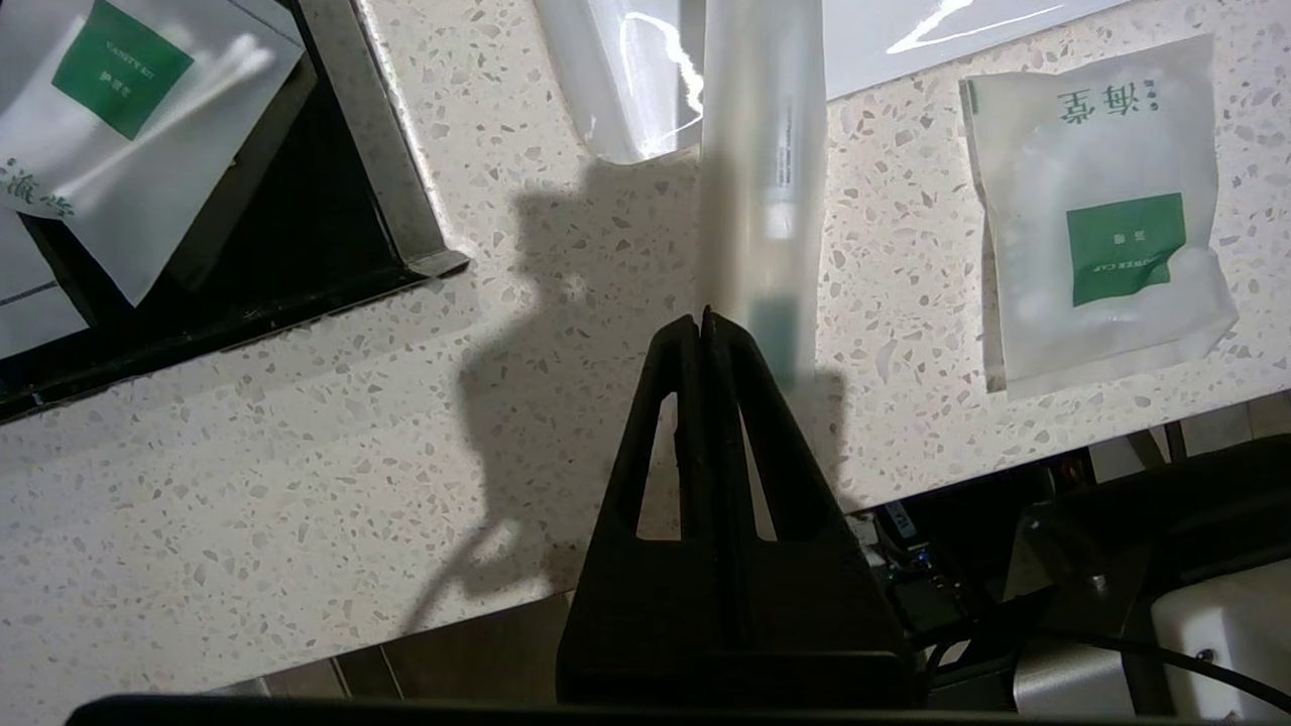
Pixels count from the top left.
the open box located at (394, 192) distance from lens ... 18 cm
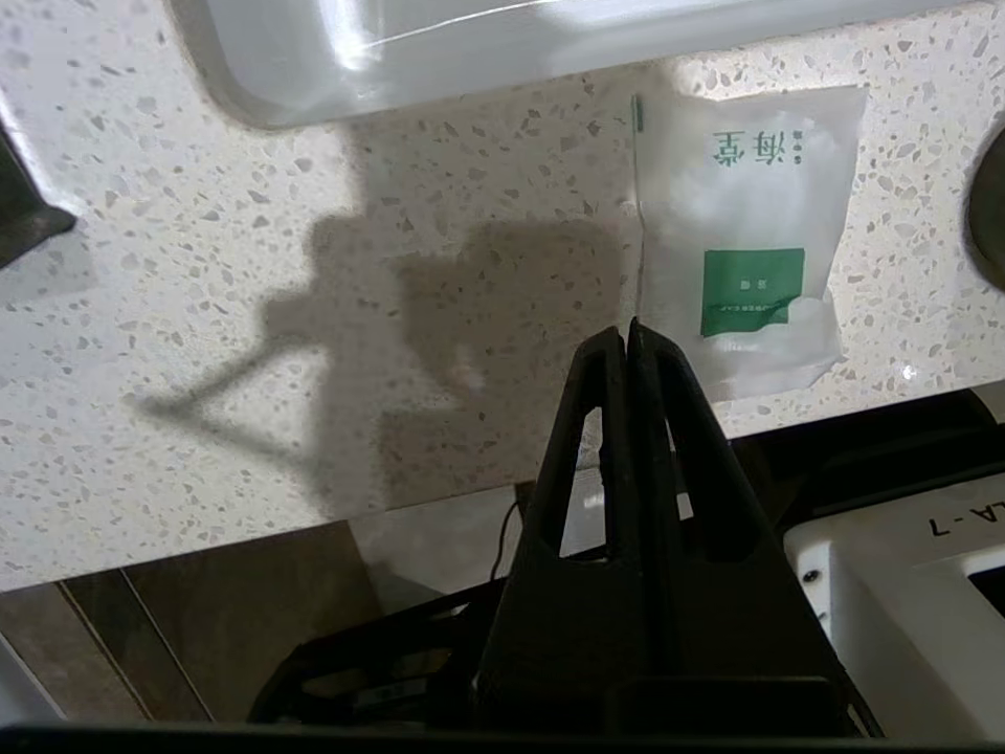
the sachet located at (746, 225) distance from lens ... 19 cm
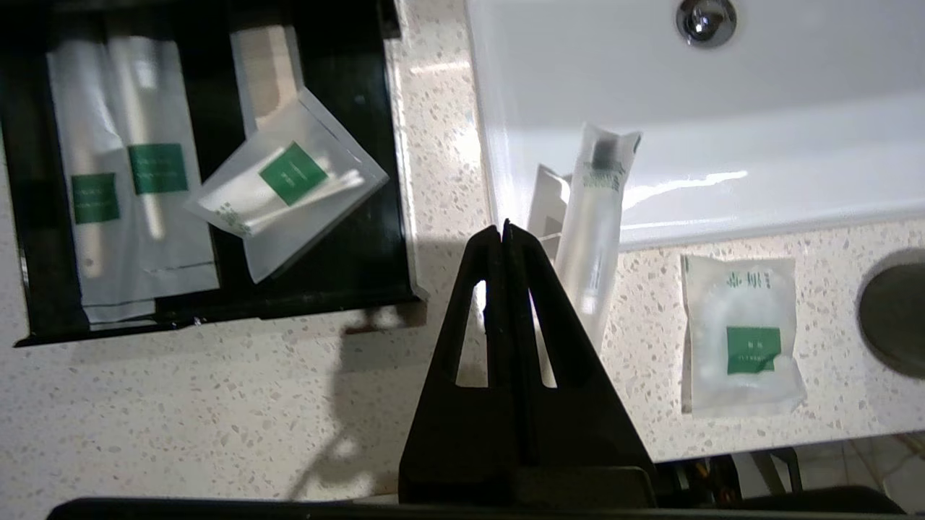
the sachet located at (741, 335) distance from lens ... 26 cm
